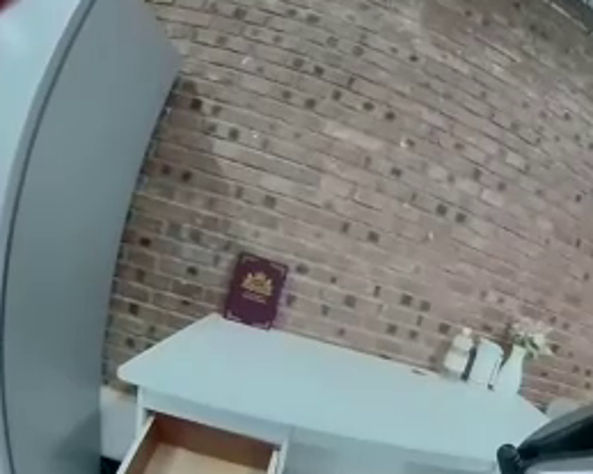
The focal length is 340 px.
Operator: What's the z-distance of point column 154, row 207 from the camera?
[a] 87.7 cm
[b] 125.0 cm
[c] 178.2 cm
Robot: b
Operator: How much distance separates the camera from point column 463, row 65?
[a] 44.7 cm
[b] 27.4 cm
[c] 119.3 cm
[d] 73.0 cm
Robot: c
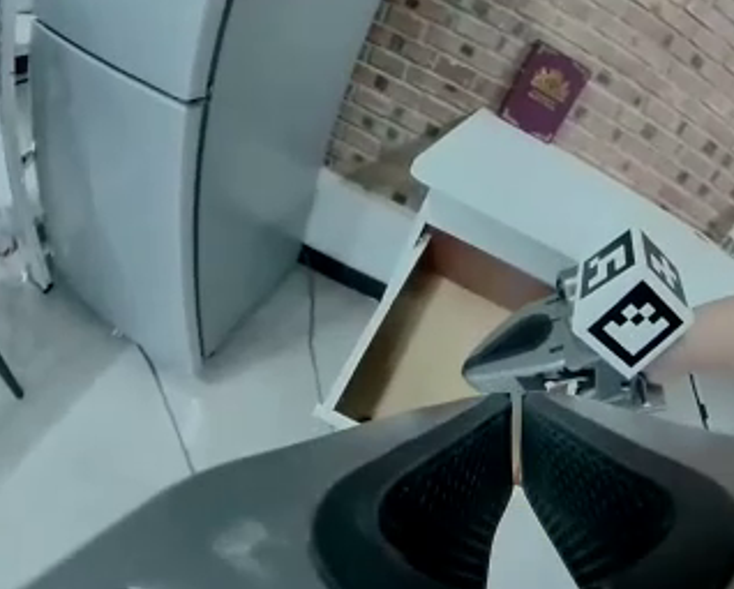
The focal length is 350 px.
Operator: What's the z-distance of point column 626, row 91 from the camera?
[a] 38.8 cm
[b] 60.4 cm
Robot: b
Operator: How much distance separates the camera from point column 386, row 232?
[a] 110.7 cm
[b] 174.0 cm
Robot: a
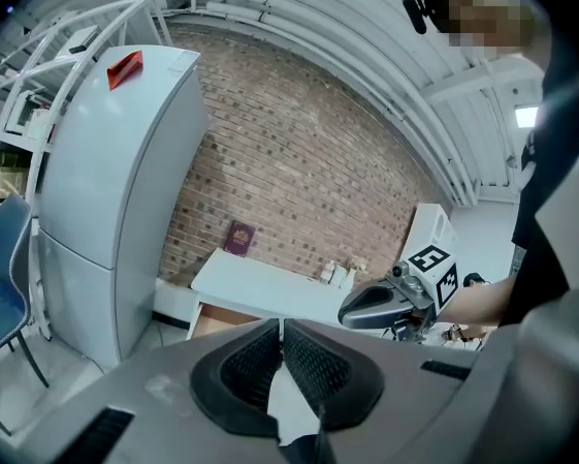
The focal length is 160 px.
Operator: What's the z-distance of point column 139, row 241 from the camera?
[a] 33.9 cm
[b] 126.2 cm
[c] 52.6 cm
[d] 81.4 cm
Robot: c
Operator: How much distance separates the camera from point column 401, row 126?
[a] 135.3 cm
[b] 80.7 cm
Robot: a
